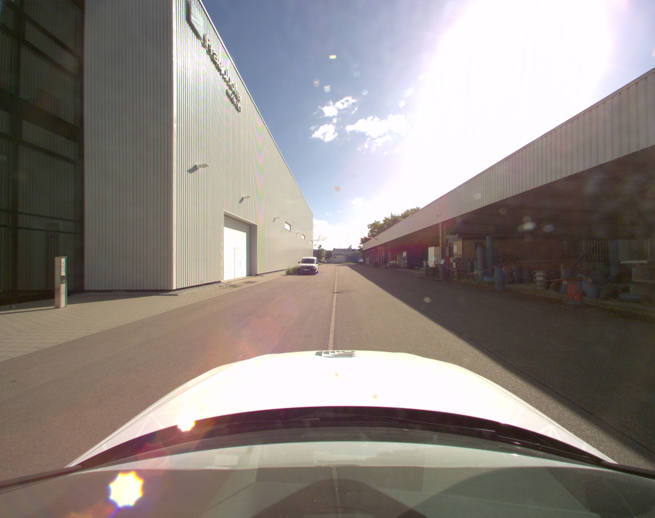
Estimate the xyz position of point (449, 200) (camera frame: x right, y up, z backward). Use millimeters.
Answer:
(7635, 3615, -15886)

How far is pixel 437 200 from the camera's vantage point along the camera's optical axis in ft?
58.9

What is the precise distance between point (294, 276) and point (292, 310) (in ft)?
47.6

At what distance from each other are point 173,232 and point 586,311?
14.0 meters

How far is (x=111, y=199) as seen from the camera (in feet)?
34.2

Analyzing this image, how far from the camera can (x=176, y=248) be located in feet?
34.7

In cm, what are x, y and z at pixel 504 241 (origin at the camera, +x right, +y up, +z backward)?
(1279, 119, -1818)

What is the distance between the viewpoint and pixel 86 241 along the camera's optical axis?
1046 centimetres

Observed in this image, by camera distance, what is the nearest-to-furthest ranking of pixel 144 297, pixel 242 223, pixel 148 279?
pixel 144 297 → pixel 148 279 → pixel 242 223

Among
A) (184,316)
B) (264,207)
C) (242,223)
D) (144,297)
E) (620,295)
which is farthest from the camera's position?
(264,207)

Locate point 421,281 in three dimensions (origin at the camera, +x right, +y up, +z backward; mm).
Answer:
(5418, -1445, -14860)

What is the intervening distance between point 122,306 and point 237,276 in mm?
11192

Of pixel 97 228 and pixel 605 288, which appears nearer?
pixel 605 288

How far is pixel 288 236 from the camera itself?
35108mm

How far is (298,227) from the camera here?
142 ft

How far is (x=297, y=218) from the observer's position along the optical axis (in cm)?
4309

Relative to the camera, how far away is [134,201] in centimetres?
1039

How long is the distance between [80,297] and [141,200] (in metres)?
4.33

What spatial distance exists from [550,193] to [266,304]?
17577mm

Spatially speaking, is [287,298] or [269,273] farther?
[269,273]

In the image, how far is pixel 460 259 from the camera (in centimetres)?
1607

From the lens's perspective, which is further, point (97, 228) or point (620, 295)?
point (97, 228)

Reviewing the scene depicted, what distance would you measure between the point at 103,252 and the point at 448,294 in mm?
14411
